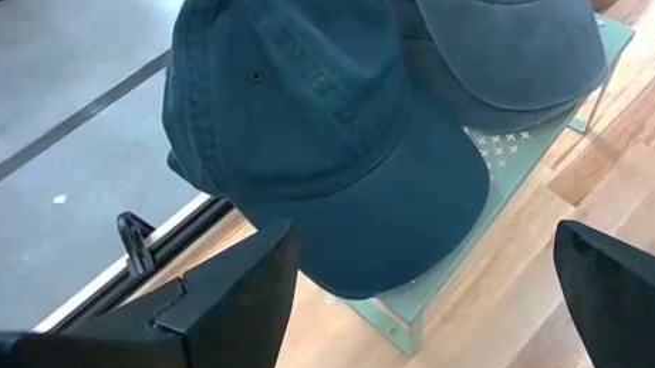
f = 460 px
If the green stand seen at (512, 151) is the target, which direction of camera turn would correct the aim, right or left?
Answer:
right
Would pulling the green stand seen at (512, 151) to the left bring it closer to the centre of the photo?
Answer:
yes
